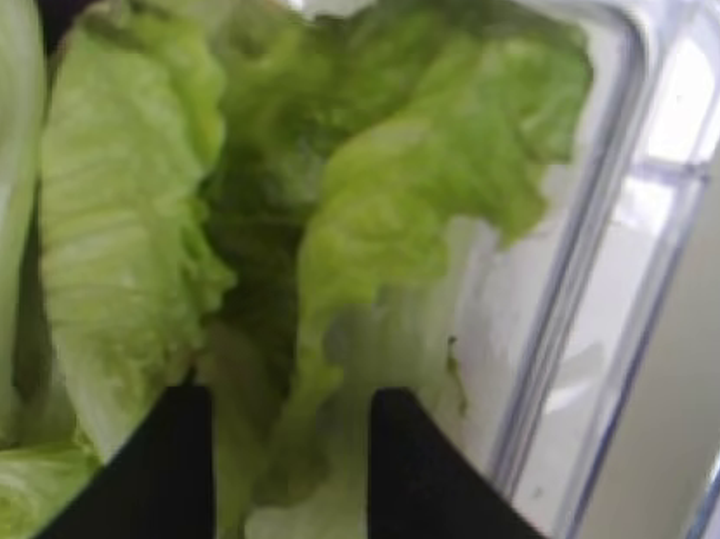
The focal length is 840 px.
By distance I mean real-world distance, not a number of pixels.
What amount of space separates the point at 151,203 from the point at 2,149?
0.093ft

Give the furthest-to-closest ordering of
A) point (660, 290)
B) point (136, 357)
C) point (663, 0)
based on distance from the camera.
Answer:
point (660, 290), point (136, 357), point (663, 0)

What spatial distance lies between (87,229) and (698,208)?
0.329 feet

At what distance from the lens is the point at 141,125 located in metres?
0.098

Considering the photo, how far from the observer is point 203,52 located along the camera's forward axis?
0.316ft

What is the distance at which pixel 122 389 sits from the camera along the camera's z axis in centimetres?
12.3

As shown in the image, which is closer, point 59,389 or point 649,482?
point 59,389

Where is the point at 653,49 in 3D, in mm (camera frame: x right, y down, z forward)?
(32, -24, 96)

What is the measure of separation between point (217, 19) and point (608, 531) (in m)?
0.123

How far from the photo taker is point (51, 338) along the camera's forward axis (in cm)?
12.7

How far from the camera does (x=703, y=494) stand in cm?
17.1

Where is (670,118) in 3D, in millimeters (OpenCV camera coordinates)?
(35, -17, 99)

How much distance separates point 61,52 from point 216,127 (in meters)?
0.039

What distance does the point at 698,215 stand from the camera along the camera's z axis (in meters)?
0.149

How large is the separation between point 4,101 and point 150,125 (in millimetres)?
33

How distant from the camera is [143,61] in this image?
0.312 feet

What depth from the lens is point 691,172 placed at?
0.103 m

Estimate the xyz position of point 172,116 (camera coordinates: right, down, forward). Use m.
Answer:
(-0.022, -0.018, 0.097)

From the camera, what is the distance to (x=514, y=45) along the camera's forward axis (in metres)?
0.094

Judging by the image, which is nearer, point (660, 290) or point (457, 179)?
point (457, 179)

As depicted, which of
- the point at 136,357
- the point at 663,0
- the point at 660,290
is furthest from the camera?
the point at 660,290

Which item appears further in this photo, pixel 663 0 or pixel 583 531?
pixel 583 531
